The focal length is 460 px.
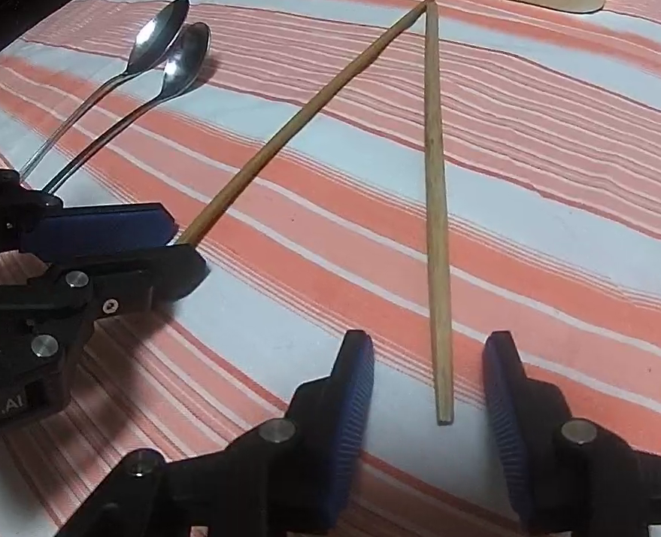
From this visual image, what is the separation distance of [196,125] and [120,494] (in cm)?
18.0

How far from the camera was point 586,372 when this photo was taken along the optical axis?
0.114 metres

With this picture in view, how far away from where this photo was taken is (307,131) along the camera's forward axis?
0.191 metres

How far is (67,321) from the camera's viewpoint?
105 millimetres

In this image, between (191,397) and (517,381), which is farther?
(191,397)

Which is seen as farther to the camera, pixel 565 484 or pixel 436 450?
pixel 436 450

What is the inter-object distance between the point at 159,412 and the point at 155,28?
24.2cm

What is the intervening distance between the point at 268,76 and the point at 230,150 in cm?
6.0

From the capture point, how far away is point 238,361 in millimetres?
137

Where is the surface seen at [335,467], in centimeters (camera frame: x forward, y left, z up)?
(8.1, 0.0, -3.7)

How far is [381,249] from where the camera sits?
15.2 cm

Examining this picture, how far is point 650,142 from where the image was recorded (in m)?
0.156

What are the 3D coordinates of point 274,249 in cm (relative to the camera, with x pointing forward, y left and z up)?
(15.9, 2.0, 0.6)

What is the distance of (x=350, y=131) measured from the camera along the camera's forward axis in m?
0.187

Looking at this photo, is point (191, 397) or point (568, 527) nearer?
point (568, 527)

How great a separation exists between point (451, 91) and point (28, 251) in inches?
7.34

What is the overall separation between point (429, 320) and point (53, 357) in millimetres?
103

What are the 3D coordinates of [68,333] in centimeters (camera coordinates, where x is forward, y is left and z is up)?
(10.2, 6.7, -1.7)

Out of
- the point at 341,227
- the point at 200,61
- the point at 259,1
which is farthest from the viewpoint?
the point at 259,1

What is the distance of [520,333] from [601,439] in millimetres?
59

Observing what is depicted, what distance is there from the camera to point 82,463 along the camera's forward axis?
0.407ft

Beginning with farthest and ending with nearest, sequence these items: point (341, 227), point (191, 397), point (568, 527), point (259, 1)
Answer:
point (259, 1)
point (341, 227)
point (191, 397)
point (568, 527)

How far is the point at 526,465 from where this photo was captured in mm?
70
